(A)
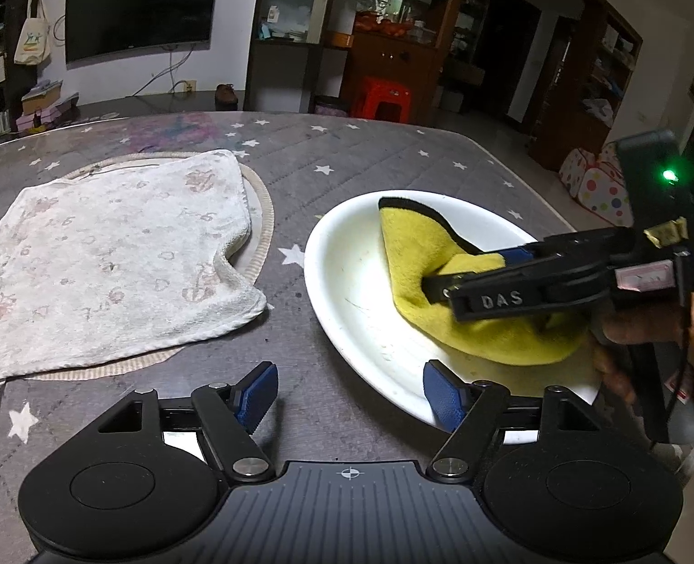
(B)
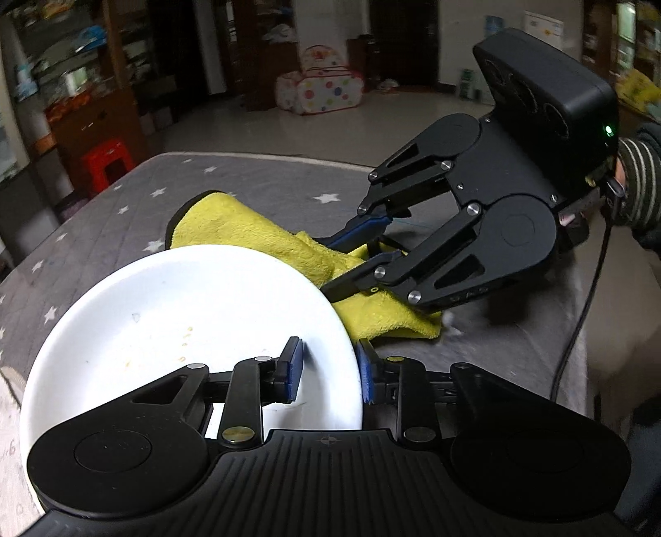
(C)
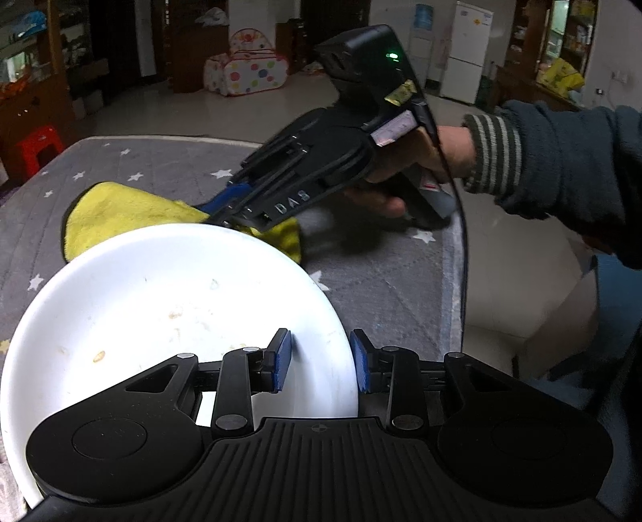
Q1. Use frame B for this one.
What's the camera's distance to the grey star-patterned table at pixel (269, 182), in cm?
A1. 36.6 cm

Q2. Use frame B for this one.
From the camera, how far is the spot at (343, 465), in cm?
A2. 5.3 cm

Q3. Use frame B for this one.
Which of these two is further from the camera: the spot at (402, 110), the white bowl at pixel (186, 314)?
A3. The spot at (402, 110)

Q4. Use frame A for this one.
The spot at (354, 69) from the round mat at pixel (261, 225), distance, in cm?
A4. 215.7 cm

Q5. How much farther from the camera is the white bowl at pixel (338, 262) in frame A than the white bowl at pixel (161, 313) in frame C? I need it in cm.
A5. 5.3 cm

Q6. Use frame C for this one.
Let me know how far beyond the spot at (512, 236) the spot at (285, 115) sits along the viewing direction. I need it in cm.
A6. 87.8 cm

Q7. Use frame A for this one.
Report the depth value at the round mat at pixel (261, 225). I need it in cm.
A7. 28.4 cm

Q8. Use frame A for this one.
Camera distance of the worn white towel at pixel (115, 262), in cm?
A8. 22.2 cm

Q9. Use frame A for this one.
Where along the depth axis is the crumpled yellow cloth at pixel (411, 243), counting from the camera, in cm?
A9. 22.9 cm

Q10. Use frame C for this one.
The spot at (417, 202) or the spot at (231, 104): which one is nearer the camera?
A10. The spot at (417, 202)

